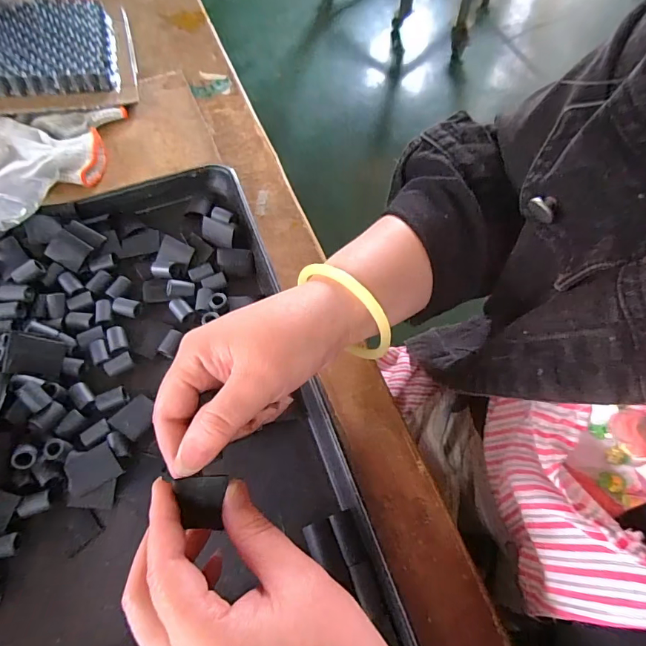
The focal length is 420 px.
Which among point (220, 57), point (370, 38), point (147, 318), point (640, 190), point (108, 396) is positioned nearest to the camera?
point (640, 190)

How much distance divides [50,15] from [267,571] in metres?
0.660

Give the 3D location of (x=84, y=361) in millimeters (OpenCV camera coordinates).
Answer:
(-185, 31, 327)

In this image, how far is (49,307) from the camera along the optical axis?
0.346m

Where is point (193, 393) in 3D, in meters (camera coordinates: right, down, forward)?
(-0.067, 0.037, 0.216)

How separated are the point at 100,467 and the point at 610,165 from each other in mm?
353

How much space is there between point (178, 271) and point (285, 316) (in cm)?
18.6

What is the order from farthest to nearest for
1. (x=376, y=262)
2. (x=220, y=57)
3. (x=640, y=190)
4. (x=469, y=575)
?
(x=220, y=57) > (x=469, y=575) > (x=376, y=262) > (x=640, y=190)

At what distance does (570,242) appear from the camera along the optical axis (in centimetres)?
23.1

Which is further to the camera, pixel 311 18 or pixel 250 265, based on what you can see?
pixel 311 18

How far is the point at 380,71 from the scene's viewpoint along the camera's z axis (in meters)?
1.797

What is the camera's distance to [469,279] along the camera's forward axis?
0.298 metres

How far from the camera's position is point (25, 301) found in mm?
340

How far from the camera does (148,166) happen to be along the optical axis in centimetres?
44.4

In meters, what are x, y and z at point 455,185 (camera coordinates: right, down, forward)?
(0.088, -0.091, 0.278)

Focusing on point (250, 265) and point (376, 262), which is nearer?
point (376, 262)

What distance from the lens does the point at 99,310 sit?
347 millimetres

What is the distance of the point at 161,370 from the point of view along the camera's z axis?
32.9cm

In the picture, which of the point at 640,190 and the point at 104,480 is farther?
the point at 104,480

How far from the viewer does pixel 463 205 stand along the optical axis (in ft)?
0.905

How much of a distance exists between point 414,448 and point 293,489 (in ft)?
0.322

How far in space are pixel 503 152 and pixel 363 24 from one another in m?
1.959

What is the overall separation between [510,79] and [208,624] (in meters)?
2.074
